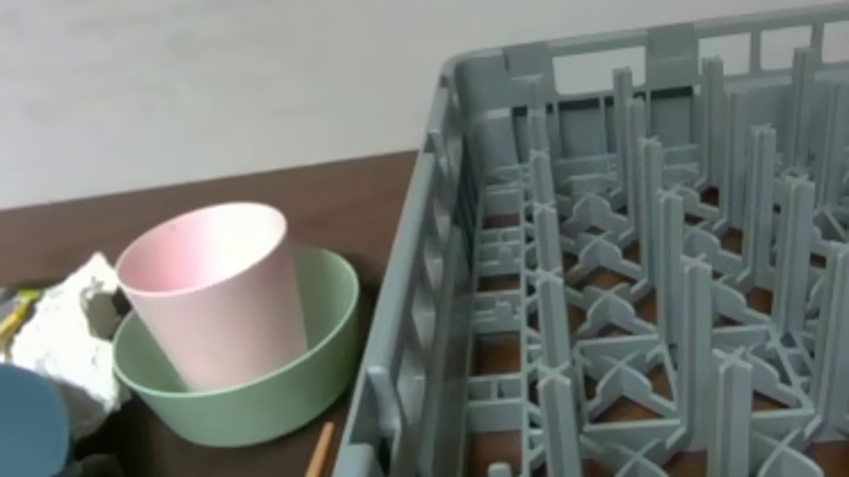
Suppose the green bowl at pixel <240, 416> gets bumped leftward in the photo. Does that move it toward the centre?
No.

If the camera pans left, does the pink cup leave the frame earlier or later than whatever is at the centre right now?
Later.

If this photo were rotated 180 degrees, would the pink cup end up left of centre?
No.

